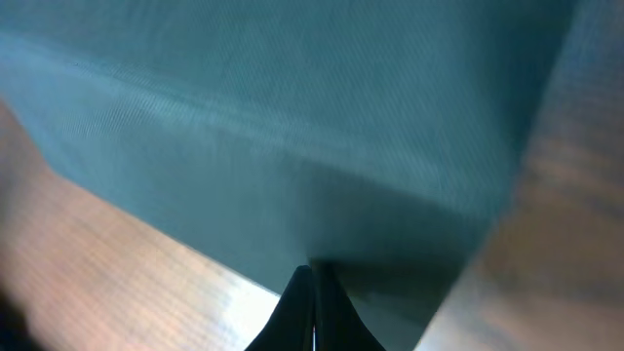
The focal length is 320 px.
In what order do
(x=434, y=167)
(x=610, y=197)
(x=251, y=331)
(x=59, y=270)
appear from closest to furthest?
(x=434, y=167) → (x=610, y=197) → (x=251, y=331) → (x=59, y=270)

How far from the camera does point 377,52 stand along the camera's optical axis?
71 mm

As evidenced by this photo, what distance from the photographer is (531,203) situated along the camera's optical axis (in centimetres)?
12.6

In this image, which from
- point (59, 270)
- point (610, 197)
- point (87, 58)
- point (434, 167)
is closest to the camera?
point (434, 167)

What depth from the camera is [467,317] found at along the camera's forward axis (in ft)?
0.43

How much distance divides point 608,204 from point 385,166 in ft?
0.36

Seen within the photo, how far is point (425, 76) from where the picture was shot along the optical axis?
68 mm

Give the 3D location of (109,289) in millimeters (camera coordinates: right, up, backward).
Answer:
(-128, -74, -201)

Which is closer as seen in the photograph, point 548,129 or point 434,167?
point 434,167

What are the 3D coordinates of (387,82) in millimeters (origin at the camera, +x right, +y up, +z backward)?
(17, 20, -69)

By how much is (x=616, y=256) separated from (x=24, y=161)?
359 millimetres

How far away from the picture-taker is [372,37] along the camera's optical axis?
0.07 meters

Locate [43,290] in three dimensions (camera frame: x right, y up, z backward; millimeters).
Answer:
(-189, -83, -223)

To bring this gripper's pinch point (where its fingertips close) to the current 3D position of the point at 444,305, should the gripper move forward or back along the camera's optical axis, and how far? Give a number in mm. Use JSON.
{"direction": "forward", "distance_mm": 39}

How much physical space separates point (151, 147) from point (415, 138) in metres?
0.08

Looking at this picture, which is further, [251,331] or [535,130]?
[251,331]

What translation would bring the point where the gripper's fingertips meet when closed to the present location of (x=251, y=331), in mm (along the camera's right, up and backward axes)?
(-30, -47, -69)

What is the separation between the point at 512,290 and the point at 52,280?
28.1cm

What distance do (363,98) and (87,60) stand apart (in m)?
0.09

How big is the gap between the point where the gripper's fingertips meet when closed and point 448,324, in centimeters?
7.6

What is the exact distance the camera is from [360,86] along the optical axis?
0.232ft

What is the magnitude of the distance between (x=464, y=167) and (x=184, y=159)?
0.255 feet

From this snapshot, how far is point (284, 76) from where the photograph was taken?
76 mm

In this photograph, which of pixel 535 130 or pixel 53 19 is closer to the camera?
pixel 53 19

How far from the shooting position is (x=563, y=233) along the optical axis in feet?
0.40

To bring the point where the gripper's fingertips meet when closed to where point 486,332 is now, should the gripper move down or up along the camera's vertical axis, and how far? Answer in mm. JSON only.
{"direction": "down", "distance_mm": 30}

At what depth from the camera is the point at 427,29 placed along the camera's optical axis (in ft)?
0.23
